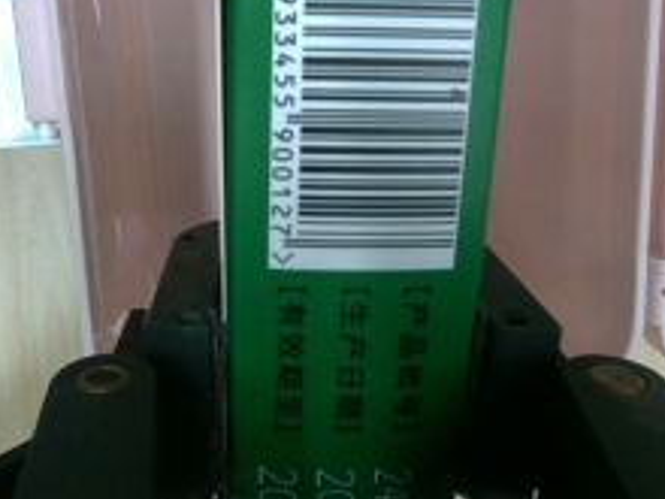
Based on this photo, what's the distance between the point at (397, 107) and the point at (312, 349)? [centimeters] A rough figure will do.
approx. 3 cm
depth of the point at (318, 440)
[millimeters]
approx. 81 mm
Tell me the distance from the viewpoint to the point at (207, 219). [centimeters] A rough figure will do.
approx. 29 cm
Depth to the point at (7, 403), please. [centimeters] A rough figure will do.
approx. 30 cm
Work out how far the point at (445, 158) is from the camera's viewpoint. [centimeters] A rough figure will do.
approx. 7 cm
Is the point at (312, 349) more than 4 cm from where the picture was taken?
yes
